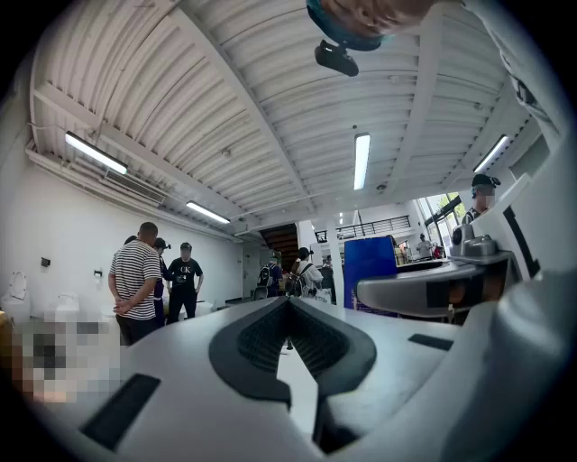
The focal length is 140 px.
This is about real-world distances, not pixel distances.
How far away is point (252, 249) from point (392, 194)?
5228 mm

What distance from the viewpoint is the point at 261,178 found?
7.793ft

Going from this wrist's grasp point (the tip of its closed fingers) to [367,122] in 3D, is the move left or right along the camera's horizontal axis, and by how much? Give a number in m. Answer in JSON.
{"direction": "right", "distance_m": 0.981}

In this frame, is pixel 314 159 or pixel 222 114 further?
pixel 314 159

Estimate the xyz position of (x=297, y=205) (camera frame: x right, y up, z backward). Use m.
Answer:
(0.166, 0.652, -3.434)

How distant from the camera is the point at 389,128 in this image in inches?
53.71

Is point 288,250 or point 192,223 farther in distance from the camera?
point 288,250

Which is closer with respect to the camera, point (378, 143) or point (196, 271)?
point (378, 143)

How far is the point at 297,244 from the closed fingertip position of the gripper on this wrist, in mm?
4508

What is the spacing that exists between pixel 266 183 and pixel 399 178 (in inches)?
107.40

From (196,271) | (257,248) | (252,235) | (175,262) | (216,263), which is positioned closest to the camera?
(175,262)

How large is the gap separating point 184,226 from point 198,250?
787 mm

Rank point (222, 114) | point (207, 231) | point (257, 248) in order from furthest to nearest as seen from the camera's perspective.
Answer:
point (257, 248)
point (207, 231)
point (222, 114)

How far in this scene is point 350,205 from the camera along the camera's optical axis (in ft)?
10.481

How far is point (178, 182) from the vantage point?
1856 millimetres

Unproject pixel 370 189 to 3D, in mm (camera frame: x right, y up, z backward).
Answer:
(1859, 955, -2846)

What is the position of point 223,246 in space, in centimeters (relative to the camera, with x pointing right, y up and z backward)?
(-233.5, -55.9, -440.5)

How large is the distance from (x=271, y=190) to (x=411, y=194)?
3426mm

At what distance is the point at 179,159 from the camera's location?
1.634 m

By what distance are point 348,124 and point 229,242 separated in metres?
4.809

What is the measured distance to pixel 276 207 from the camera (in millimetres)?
3502

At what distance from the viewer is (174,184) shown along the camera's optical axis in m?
2.099

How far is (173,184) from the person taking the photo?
2086 mm

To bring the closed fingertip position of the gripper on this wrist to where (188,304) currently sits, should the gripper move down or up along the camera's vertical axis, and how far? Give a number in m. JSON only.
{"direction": "down", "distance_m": 1.253}

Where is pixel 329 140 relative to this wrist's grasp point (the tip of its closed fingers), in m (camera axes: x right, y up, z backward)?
(0.537, 1.321, -1.550)

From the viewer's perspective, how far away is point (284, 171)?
2.272 metres

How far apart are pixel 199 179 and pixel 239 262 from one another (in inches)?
142.81
